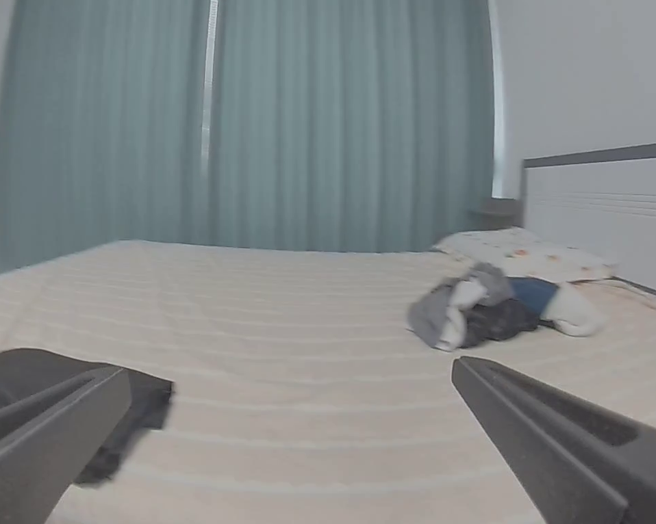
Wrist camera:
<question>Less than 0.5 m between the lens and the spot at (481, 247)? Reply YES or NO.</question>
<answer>NO</answer>
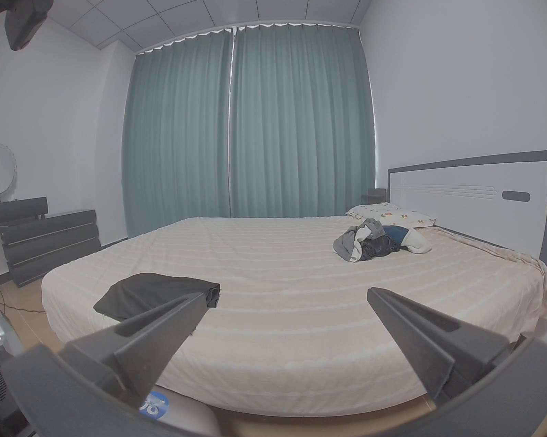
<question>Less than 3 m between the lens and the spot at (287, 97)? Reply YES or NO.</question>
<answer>YES</answer>
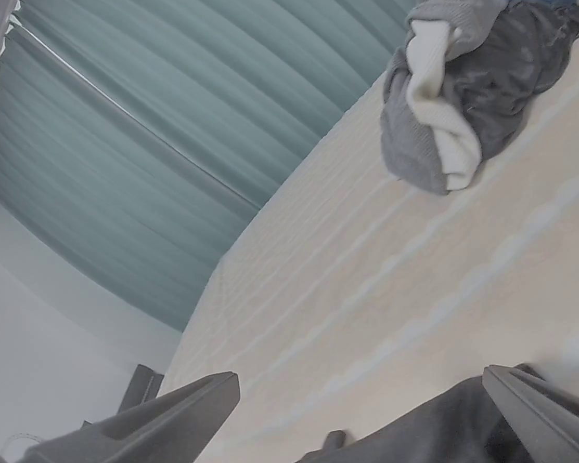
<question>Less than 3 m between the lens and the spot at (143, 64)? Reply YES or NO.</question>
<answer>YES</answer>
